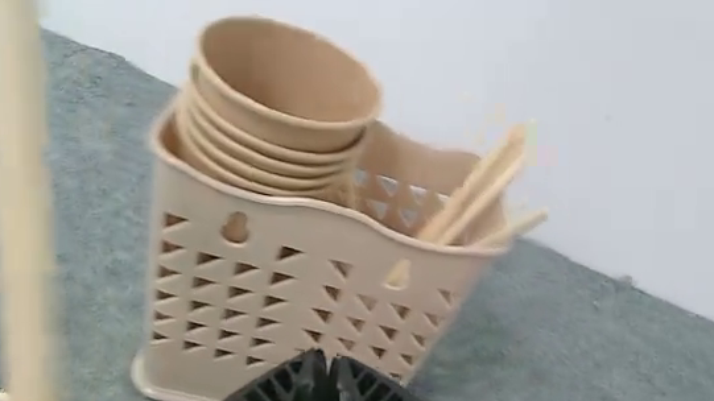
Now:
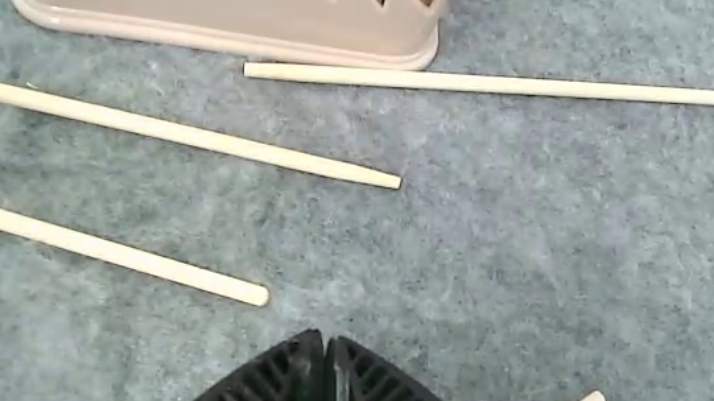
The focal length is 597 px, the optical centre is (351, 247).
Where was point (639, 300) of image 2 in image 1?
out of view
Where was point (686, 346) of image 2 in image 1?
out of view
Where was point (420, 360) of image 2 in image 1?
out of view
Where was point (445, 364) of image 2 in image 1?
out of view
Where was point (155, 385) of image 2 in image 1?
out of view
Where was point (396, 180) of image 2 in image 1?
out of view
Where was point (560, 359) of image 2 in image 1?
out of view
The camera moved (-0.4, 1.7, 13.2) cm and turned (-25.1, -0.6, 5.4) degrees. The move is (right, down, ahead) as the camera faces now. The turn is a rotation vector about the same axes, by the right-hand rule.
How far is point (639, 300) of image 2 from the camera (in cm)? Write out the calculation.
In image 1: out of view, so can't triangulate
Depth by eye ≈ 18.2 cm
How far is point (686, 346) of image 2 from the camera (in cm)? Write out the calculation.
In image 1: out of view, so can't triangulate
Depth by eye ≈ 17.8 cm
